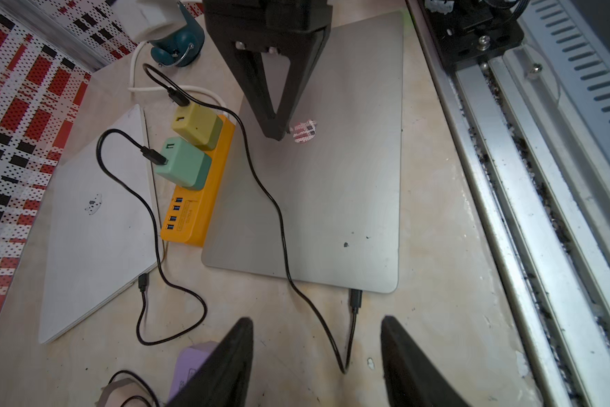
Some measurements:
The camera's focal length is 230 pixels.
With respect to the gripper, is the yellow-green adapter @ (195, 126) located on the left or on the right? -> left
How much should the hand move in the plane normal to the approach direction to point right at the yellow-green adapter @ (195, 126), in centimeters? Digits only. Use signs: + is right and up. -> [-13.2, 3.6]
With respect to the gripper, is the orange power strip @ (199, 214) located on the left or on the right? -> left
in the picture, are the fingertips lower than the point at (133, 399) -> no
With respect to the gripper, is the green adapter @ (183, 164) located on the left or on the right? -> left
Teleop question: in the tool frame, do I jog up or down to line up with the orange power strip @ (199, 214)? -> down
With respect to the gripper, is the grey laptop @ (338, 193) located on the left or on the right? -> right
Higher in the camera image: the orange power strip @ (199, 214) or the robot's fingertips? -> the orange power strip @ (199, 214)
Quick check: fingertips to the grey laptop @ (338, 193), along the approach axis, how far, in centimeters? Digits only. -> 14.4
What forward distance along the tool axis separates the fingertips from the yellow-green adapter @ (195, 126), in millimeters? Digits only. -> 204
